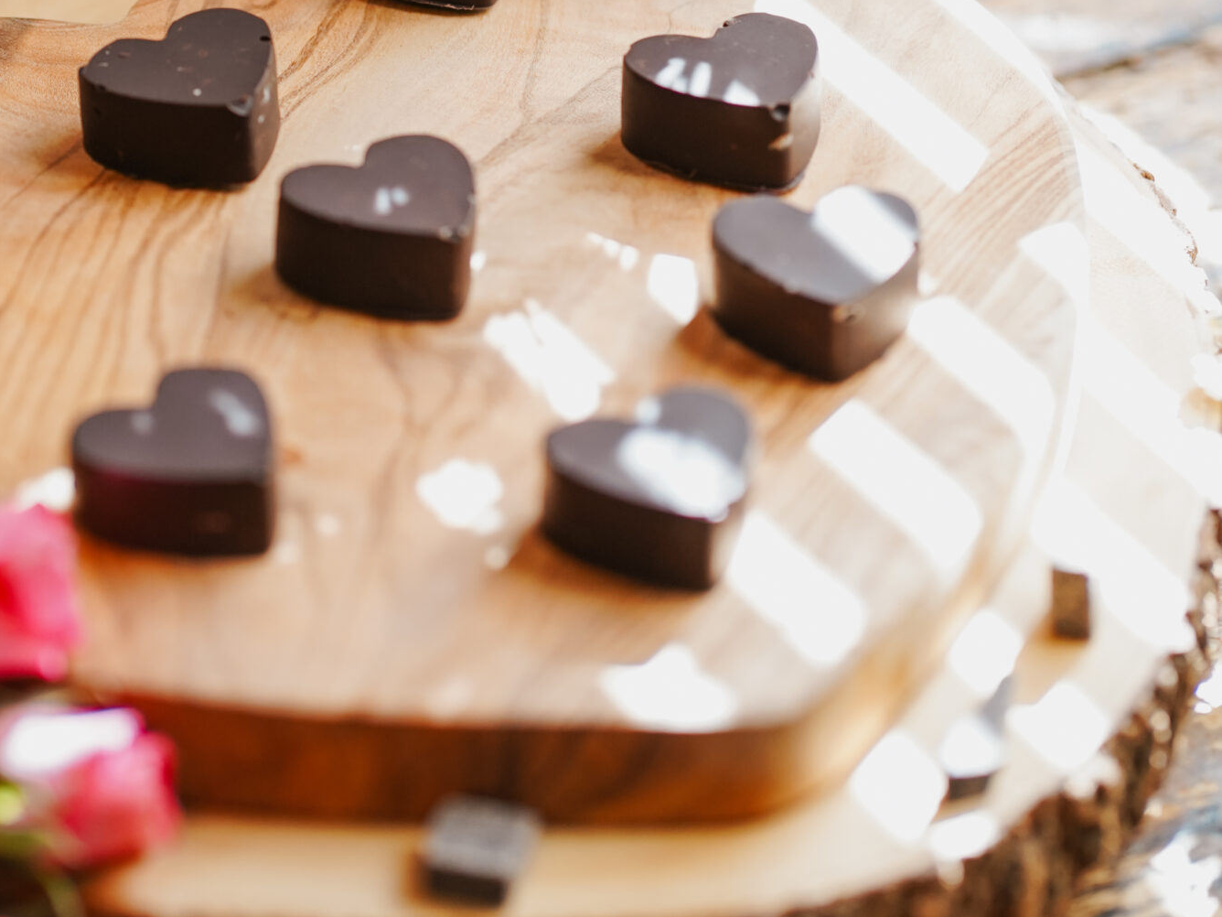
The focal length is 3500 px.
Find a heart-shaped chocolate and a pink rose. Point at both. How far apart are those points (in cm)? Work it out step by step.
Heart-shaped chocolate: at (651, 486), depth ≈ 47.5 cm
Pink rose: at (82, 779), depth ≈ 44.7 cm
Offset in the image plane ≈ 8.2 cm
Depth offset = 47.5 - 44.7 = 2.8 cm
Total distance = √(offset in the image plane² + depth offset²) = √(8.2² + 2.8²) = 8.7 cm
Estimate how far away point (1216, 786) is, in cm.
53.0
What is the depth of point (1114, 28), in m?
0.686
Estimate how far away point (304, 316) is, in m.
0.523
